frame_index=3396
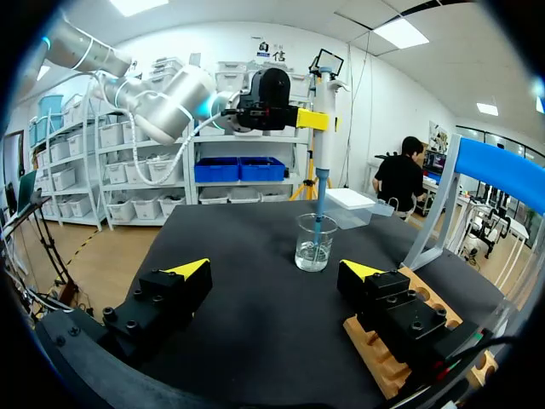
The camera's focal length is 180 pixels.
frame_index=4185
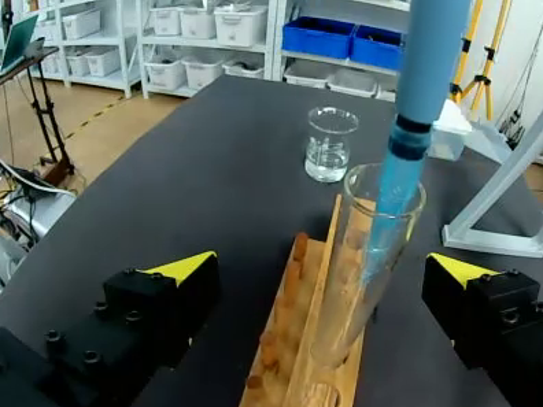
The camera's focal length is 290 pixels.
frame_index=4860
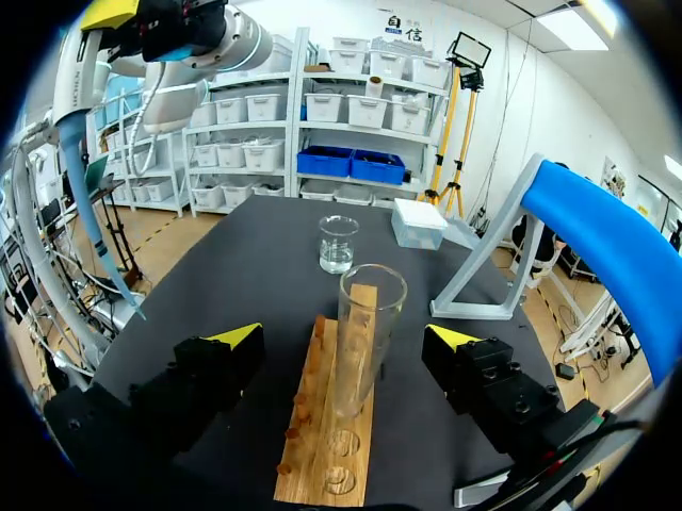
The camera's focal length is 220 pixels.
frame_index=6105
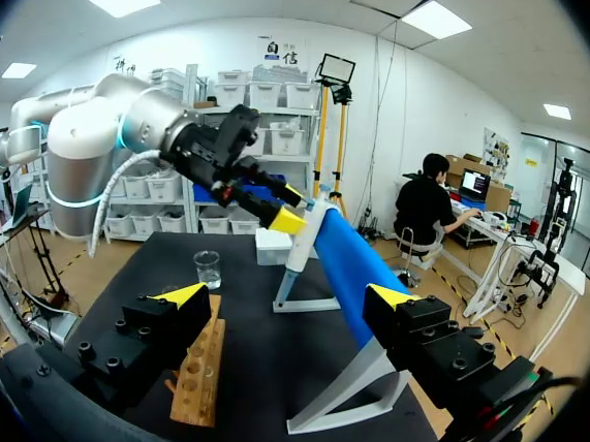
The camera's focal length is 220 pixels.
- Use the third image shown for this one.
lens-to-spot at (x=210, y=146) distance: 1.69 meters
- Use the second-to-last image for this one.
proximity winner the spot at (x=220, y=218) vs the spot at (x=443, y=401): the spot at (x=443, y=401)
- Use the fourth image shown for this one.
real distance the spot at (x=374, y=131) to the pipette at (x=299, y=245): 2.49 meters
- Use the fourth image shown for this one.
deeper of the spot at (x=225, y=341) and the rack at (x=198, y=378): the spot at (x=225, y=341)
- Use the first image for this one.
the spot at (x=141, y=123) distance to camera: 0.26 meters
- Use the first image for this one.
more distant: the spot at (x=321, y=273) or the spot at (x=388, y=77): the spot at (x=388, y=77)
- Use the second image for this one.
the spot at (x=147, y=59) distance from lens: 2.11 meters
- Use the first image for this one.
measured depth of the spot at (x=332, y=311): 0.20 meters
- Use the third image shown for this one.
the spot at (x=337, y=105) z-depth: 1.46 meters
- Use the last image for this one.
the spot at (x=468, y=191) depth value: 1.57 meters
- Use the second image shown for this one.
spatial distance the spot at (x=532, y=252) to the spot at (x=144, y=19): 2.83 meters
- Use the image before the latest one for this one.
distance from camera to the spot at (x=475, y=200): 2.21 meters
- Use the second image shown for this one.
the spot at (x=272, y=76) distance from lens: 1.79 meters
